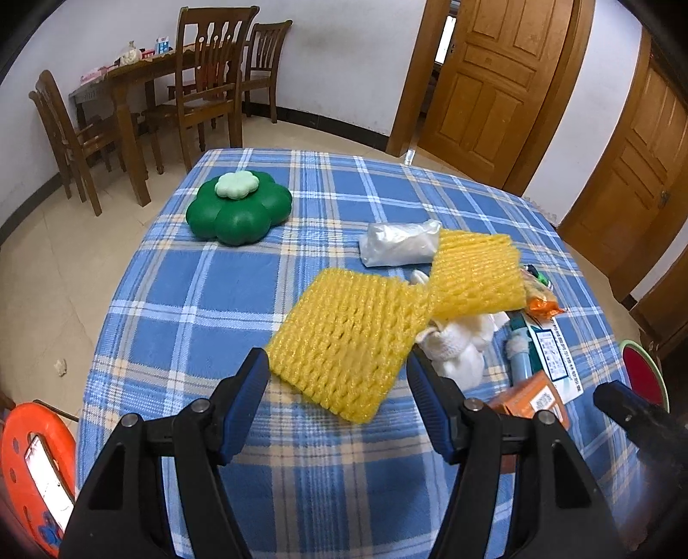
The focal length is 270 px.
Point <375, 165> and point <515, 331> differ in depth, and the closer of them is point <515, 331>.
Point <370, 108> and point <256, 484> differ in depth, and the closer of them is point <256, 484>.
Point <215, 95> and point <404, 139> differ in depth, and the closer of them is point <215, 95>.
The distance between the camera and point <206, 173> comes out to 11 inches.
The distance of point <256, 484> from point <515, 331> is about 8 inches.
The direct distance between point <215, 95> and point <370, 108> works out to 41 inches.
